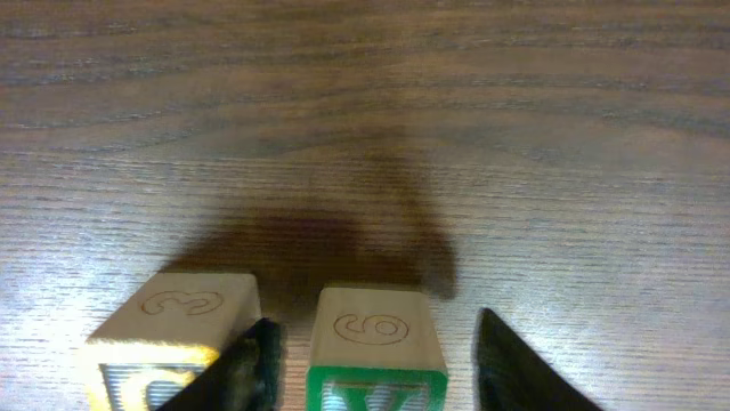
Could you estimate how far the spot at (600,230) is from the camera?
The camera is 3.9 inches from the spot at (600,230).
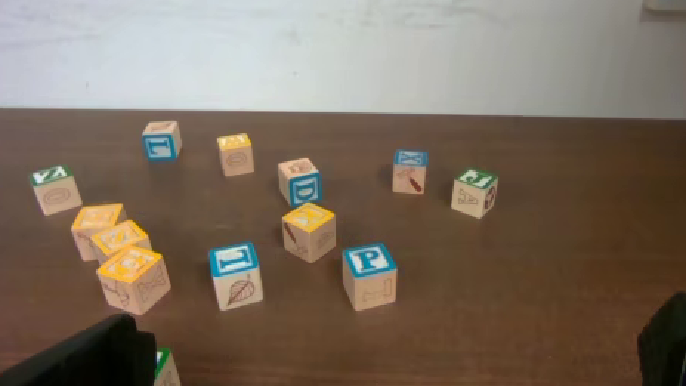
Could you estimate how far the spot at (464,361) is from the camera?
The camera is 11.7 inches from the spot at (464,361).
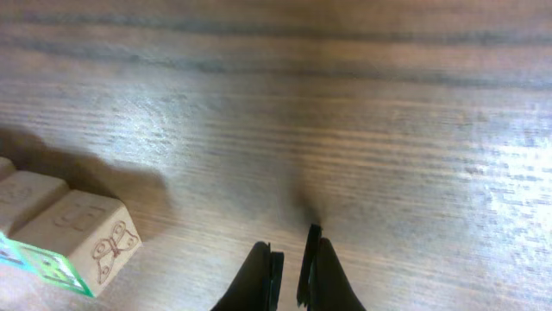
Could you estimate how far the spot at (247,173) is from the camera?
The camera is 3.7 inches from the spot at (247,173).
